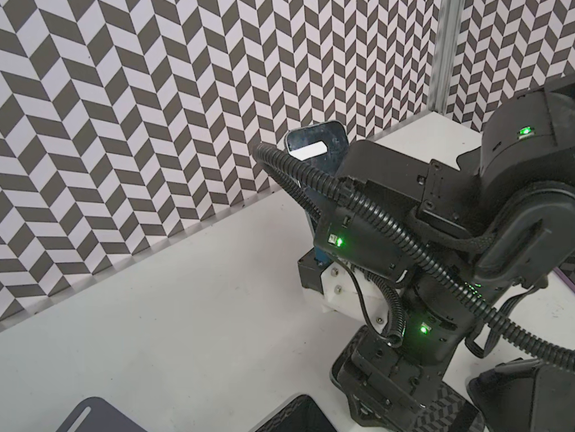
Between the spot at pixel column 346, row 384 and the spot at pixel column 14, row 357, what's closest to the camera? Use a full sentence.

Comparing the spot at pixel column 346, row 384 and the spot at pixel column 14, row 357, the smaller distance from the camera belongs to the spot at pixel column 346, row 384.

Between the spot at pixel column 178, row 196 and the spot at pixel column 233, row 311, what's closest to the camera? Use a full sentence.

Comparing the spot at pixel column 178, row 196 and the spot at pixel column 233, row 311, the smaller distance from the camera belongs to the spot at pixel column 233, row 311.

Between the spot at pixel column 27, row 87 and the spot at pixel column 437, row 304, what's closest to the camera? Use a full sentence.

Comparing the spot at pixel column 27, row 87 and the spot at pixel column 437, row 304, the smaller distance from the camera belongs to the spot at pixel column 437, row 304.

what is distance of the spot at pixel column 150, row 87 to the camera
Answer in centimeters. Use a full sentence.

The photo places the spot at pixel column 150, row 87 at a depth of 50.2 cm.

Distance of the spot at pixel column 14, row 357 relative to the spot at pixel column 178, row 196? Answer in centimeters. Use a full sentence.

From the spot at pixel column 178, row 196 to the spot at pixel column 14, row 357 it is 24.7 cm.

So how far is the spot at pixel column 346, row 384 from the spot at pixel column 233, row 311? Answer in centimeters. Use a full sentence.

Taking depth into account, the spot at pixel column 346, row 384 and the spot at pixel column 233, row 311 are 21.0 cm apart.

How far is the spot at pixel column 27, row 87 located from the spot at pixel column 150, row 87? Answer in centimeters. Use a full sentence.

The direct distance between the spot at pixel column 27, row 87 and the spot at pixel column 150, row 87 works out to 11.4 cm.

